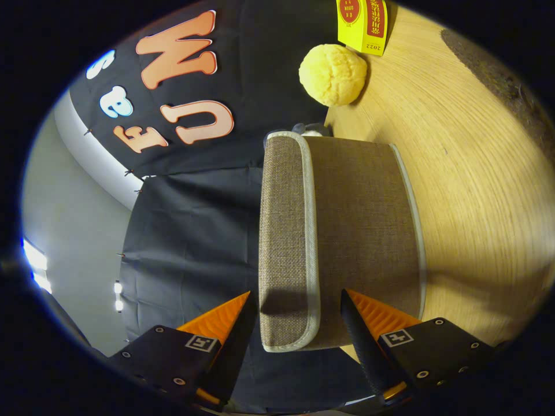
Say the depth of the lid near (285, 231). Give it in cm.
14.9 centimeters
Say the depth of the box near (337, 237). Give it in cm.
16.2 centimeters
Say the depth of the spot at pixel (298, 319). Give it in cm.
12.2 centimeters
Say the depth of the booth cloth near (192, 231). Give it in cm.
103.9 centimeters
Say the depth of the spot at pixel (395, 278). Give it in cm.
14.5 centimeters
Say the depth of the spot at pixel (387, 323). Give it in cm.
7.6 centimeters
Nearer to camera: the spot at pixel (407, 197), or the spot at pixel (210, 343)?
The spot at pixel (210, 343)
What is the depth value of the spot at pixel (192, 290) (cm)?
86.5 centimeters
